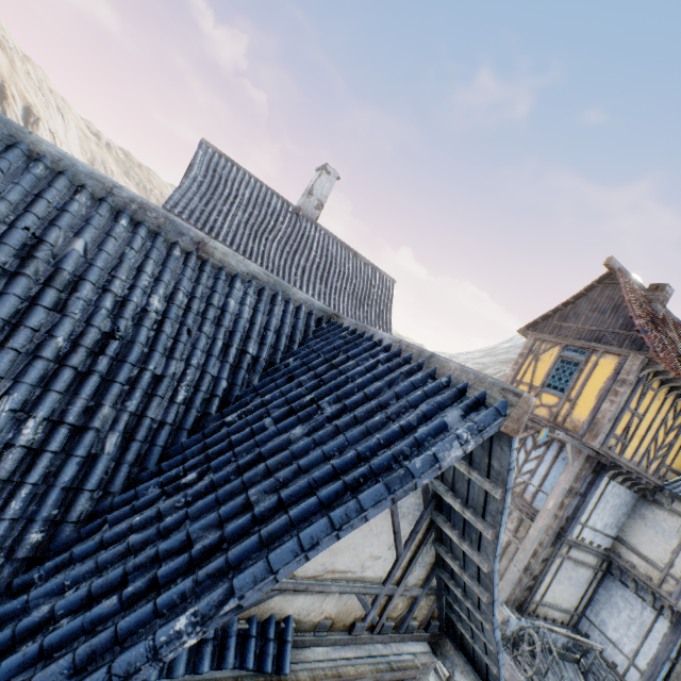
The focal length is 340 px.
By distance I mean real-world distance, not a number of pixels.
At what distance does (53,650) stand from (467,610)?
3.71 metres

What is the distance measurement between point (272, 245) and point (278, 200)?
234 cm

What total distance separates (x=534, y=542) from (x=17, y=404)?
1360 cm

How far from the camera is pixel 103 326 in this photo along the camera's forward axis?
10.1ft

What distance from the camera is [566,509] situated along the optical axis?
11.2 m

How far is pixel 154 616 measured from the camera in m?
1.79

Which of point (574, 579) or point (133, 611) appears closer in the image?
point (133, 611)

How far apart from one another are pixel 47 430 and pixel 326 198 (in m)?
14.2

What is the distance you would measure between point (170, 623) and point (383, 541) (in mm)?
2235

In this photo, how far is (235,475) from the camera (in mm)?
2609

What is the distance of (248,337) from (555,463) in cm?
1313

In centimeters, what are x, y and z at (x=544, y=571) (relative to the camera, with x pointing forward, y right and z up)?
(1120, 670, -761)

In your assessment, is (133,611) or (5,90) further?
(5,90)

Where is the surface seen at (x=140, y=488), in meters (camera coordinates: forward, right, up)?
(2.73, -1.60, -1.19)

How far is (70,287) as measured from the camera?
9.91ft

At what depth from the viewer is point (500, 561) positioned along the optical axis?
12508 mm

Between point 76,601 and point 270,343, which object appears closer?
point 76,601

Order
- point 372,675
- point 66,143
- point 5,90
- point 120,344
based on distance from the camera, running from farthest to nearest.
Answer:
1. point 66,143
2. point 5,90
3. point 372,675
4. point 120,344

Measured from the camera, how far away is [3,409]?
2.48 m

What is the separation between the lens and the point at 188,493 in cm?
253

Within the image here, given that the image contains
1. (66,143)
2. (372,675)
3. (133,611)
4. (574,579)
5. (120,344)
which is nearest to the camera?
(133,611)

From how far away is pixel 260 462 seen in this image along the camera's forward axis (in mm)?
2664

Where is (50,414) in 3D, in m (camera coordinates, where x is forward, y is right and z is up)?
(2.67, -2.27, -0.58)
